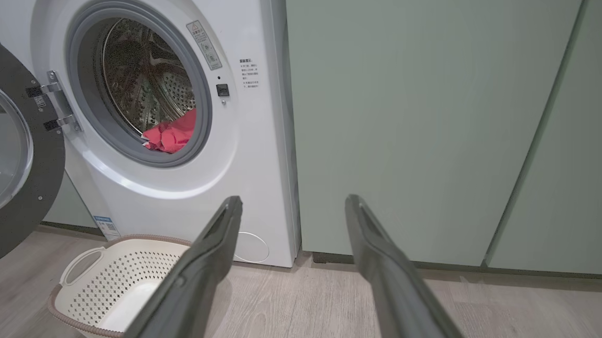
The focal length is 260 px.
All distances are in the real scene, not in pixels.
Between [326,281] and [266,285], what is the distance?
164 mm

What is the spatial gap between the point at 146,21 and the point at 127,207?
1.623 ft

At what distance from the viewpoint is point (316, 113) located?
1.614 ft

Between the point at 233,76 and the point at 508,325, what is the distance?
0.792 metres

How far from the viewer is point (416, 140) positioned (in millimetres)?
486

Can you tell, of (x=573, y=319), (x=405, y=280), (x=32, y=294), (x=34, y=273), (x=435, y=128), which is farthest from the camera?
(x=34, y=273)

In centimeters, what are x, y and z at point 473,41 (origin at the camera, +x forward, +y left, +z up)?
(40.2, -26.5, 19.5)

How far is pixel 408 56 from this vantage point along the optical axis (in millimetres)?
426

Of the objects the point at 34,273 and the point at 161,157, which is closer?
the point at 161,157

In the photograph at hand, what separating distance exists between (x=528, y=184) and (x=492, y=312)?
0.322m

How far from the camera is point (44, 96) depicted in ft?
1.771

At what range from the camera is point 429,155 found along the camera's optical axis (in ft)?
1.623

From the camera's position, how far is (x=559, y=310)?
570mm

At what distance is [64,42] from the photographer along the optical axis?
0.514 m

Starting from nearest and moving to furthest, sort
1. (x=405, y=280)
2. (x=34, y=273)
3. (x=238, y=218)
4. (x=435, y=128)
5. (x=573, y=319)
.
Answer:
(x=405, y=280), (x=238, y=218), (x=435, y=128), (x=573, y=319), (x=34, y=273)

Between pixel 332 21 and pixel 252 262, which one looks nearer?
pixel 332 21

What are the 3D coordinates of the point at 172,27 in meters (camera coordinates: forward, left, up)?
(0.471, 0.236, 0.260)

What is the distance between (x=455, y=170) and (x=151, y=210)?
0.740m

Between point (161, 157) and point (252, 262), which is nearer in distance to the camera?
point (161, 157)

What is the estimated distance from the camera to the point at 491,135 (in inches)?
18.16

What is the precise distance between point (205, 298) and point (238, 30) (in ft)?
1.505

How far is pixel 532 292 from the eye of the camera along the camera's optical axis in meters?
0.621

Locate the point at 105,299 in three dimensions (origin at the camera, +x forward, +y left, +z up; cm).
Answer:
(60.9, 50.5, -33.6)
